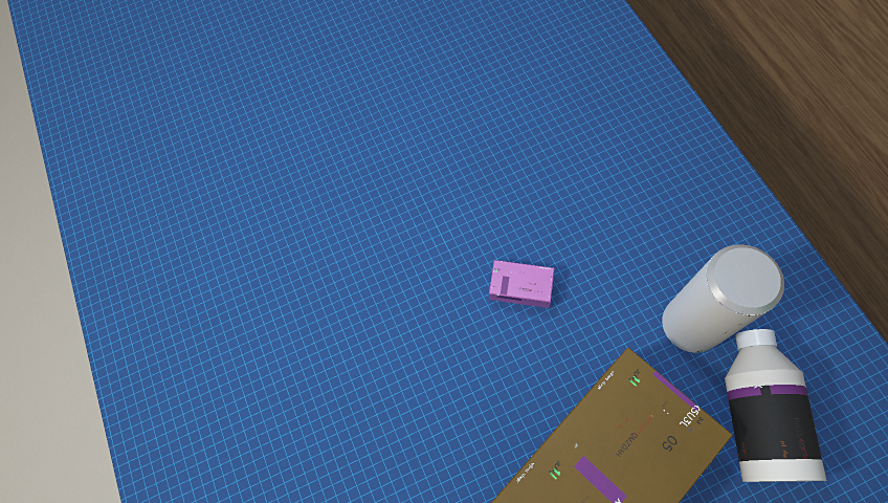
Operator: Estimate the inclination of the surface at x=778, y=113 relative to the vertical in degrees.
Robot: about 0 deg
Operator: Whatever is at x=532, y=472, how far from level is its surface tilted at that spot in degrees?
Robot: about 0 deg
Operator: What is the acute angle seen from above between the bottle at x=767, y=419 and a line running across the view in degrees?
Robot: about 90 deg
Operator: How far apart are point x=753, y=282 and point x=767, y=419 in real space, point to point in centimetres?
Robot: about 11.9 cm
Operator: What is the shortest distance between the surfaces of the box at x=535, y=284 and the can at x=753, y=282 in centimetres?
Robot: about 10.2 cm
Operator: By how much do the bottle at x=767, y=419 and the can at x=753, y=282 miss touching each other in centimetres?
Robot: about 0.5 cm
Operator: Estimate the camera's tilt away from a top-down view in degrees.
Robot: about 22 deg
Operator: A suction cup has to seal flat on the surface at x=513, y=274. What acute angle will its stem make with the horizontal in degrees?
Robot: about 90 deg
